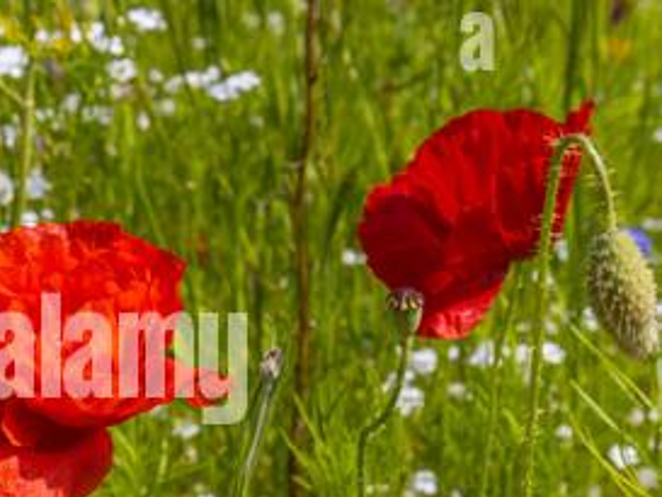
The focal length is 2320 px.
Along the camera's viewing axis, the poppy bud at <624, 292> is 0.412 m out.
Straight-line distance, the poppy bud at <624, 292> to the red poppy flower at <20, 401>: 0.109 m.
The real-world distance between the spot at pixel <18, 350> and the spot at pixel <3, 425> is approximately 0.013 m.
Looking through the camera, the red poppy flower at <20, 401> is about 0.408 m away.
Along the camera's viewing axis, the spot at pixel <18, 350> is 0.404 m out.
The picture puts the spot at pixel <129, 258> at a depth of 0.416 m.
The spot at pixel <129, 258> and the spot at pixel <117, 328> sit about 0.016 m from each other.
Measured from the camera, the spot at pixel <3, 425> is 0.405 m away.
